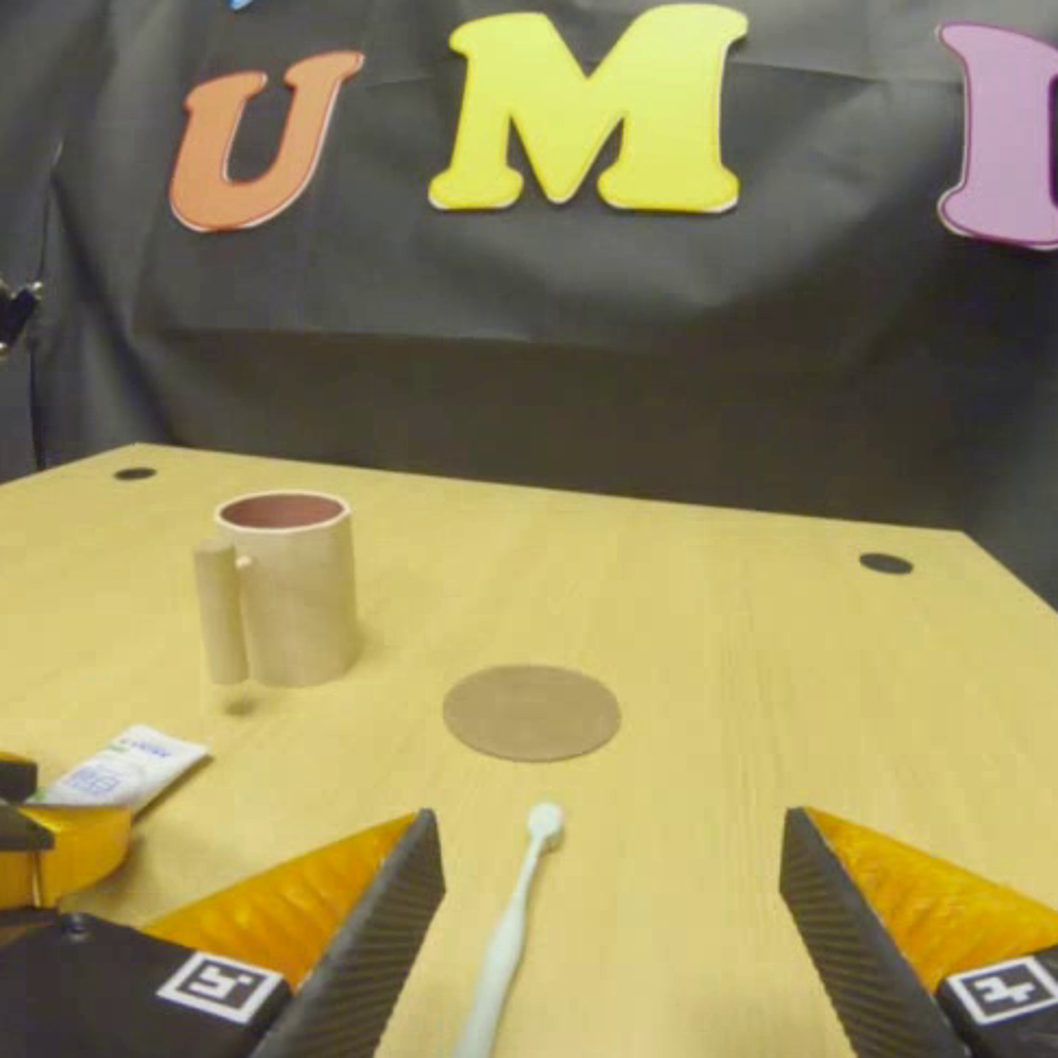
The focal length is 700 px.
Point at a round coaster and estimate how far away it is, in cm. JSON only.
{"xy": [535, 713], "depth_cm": 33.6}
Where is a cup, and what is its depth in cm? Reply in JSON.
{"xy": [274, 572], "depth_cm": 30.1}
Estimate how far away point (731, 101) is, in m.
0.606
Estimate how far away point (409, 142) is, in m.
0.683
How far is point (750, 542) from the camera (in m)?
0.636
